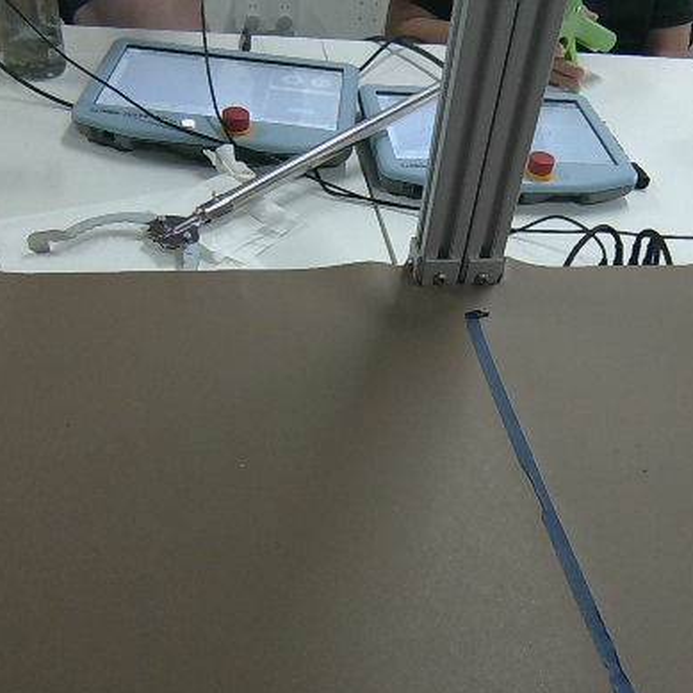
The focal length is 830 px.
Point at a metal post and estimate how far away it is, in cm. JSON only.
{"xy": [474, 145], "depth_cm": 53.4}
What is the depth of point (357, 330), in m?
0.569
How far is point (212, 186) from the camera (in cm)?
82.9
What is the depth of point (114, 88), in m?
0.904
